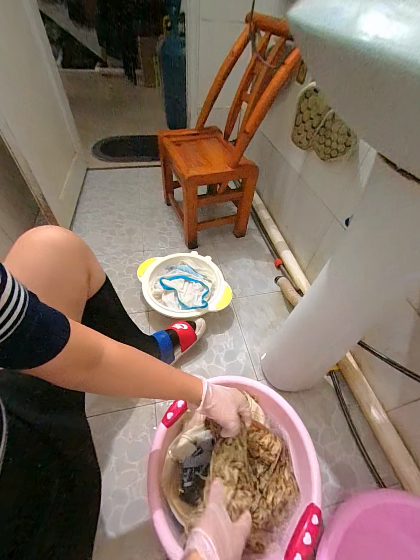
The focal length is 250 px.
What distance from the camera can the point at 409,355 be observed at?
0.575m

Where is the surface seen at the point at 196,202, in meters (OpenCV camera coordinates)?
(-0.052, -0.310, 0.997)

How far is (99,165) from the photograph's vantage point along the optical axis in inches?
62.89

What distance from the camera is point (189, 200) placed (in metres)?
0.991

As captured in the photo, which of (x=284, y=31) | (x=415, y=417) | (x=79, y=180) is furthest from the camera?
(x=79, y=180)

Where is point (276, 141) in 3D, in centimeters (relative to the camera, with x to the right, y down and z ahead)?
(29.3, -60.5, 109.7)

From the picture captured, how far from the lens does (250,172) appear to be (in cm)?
94.3

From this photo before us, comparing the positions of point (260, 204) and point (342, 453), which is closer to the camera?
point (342, 453)

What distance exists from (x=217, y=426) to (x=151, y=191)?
1261 millimetres

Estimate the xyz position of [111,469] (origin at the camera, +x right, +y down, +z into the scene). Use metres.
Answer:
(-0.233, 0.447, 0.592)

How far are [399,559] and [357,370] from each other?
37.2 centimetres

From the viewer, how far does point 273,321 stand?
87.0cm

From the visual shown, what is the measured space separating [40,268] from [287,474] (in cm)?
63.3

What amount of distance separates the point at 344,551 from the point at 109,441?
1.894 feet

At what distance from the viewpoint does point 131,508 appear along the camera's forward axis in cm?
54.9

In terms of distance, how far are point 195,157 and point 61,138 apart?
0.764 meters

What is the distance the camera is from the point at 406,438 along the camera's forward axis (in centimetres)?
61.2

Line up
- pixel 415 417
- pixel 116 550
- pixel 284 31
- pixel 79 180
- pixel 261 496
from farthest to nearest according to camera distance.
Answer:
1. pixel 79 180
2. pixel 284 31
3. pixel 415 417
4. pixel 116 550
5. pixel 261 496

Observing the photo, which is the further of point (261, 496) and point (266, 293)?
point (266, 293)

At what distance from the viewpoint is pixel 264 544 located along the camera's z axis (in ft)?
1.489

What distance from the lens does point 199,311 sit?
0.788 m

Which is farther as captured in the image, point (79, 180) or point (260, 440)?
point (79, 180)

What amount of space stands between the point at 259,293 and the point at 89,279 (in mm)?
640
